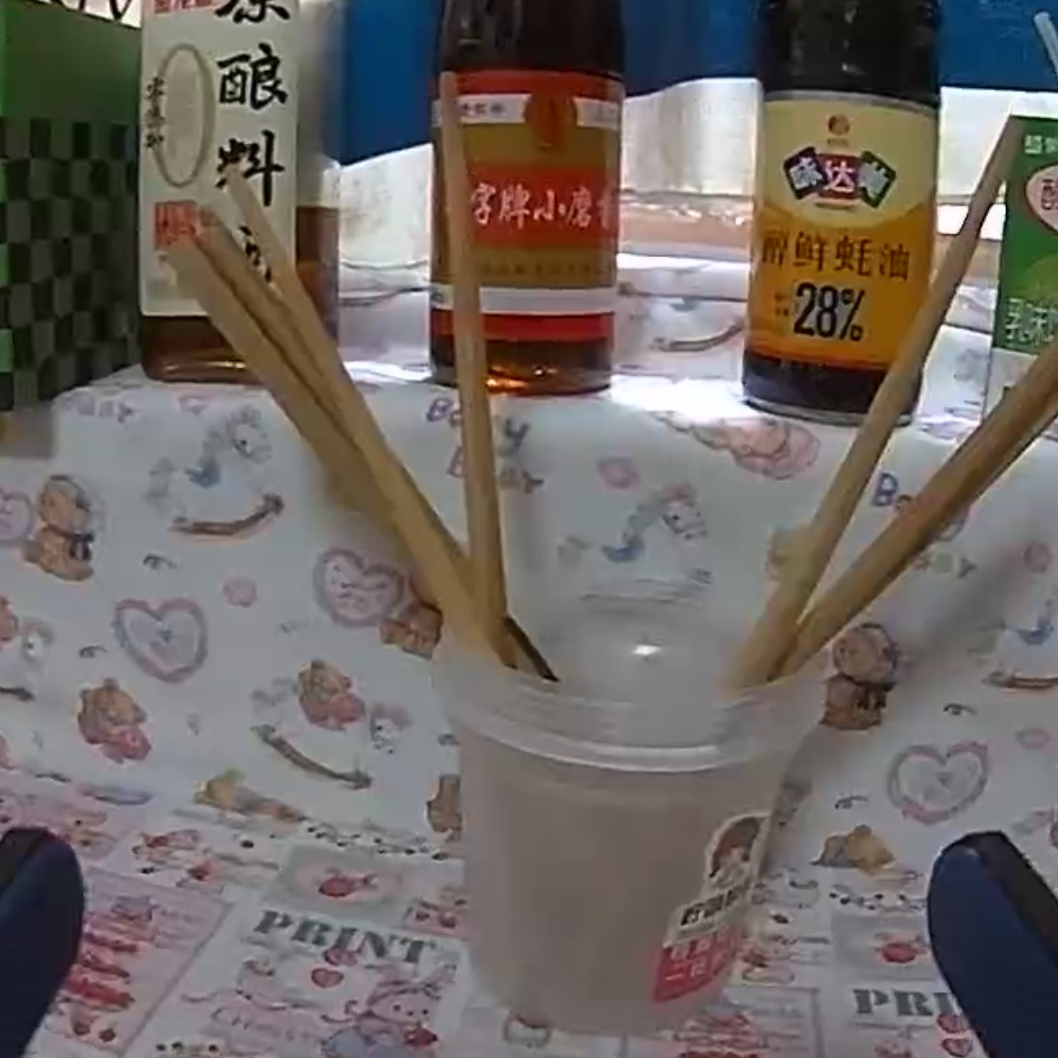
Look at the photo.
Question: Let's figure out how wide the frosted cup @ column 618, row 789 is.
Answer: 7.6 cm

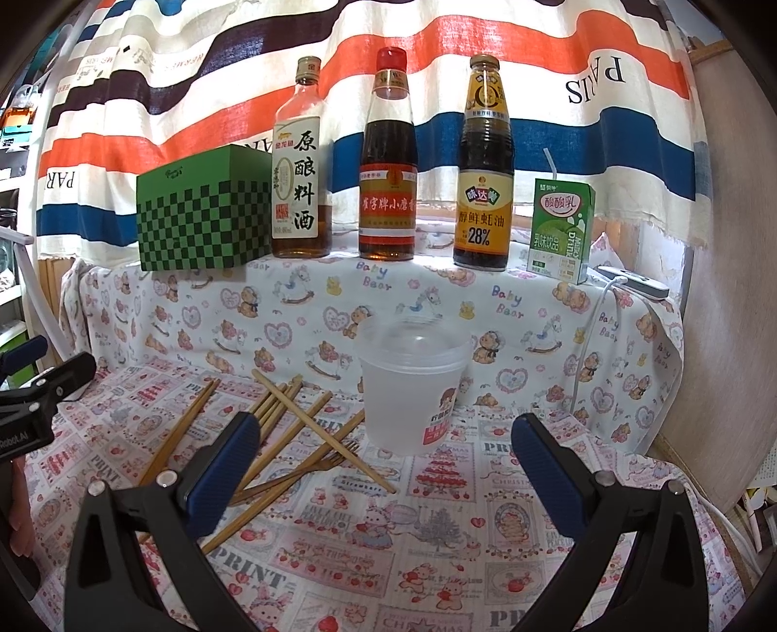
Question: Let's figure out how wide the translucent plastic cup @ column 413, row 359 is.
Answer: 7.4 cm

